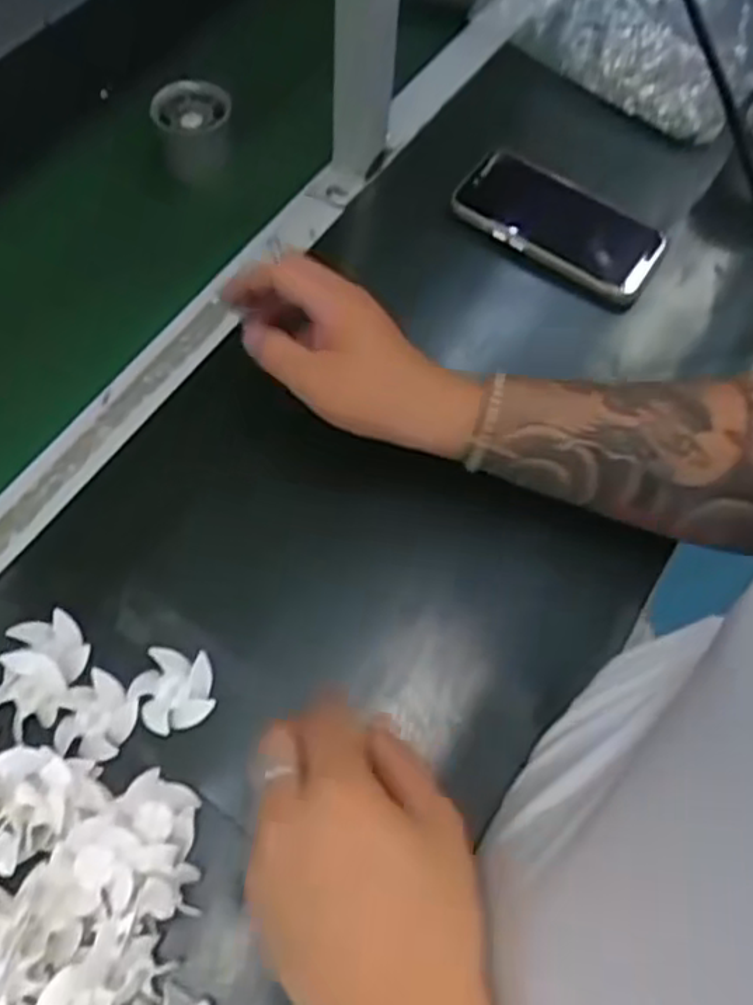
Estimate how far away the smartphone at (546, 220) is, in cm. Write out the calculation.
Edge pixels: (467, 176), (649, 276)
Real size parallel to the image plane: about 15.0 cm
Size in pixels = sqrt((649 - 467)^2 + (276 - 176)^2) = 208 px
Focal length: about 850 px
Depth = focal length * real size / size in pixels = 850 * 15.0 / 208 = 61.3 cm
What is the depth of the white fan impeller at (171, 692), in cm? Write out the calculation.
Edge pixels: (165, 648), (165, 737)
Real size parallel to the image plane: about 4.6 cm
Size in pixels = 737 - 648 = 89 px
Depth = focal length * real size / size in pixels = 850 * 4.6 / 89 = 43.9 cm
